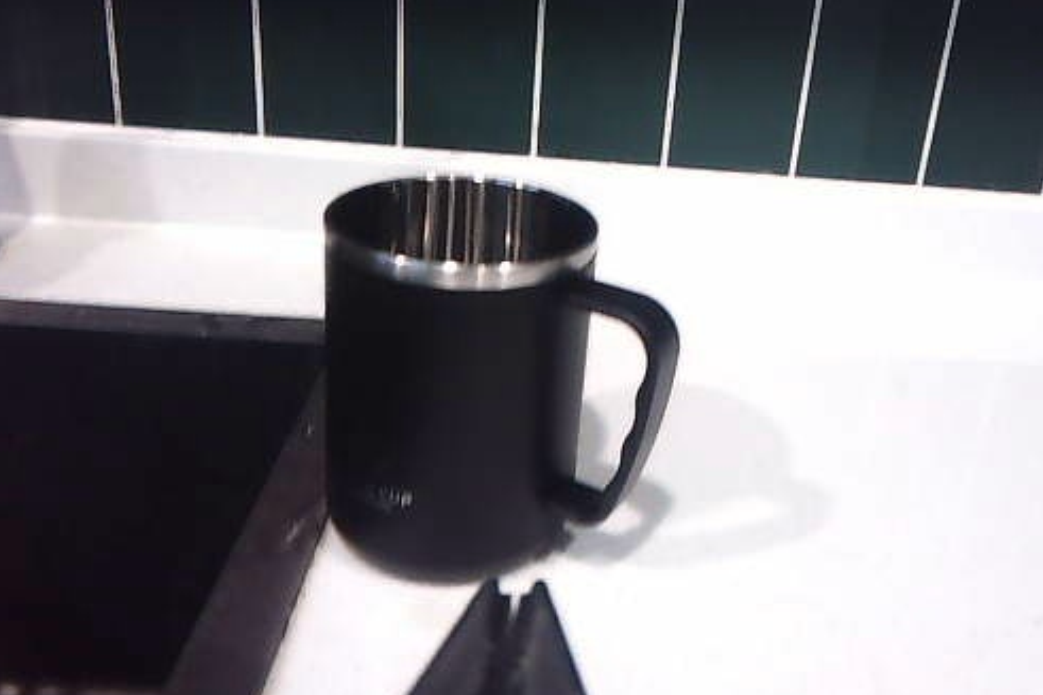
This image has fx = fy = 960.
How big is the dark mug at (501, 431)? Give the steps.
Physical size ≈ 12.7 cm
Opposite edges: (501, 183), (501, 568)
Size in pixels = 568 - 183 = 385 px
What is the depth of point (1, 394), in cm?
43.6
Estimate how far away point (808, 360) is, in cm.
47.4
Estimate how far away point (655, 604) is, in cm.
30.5
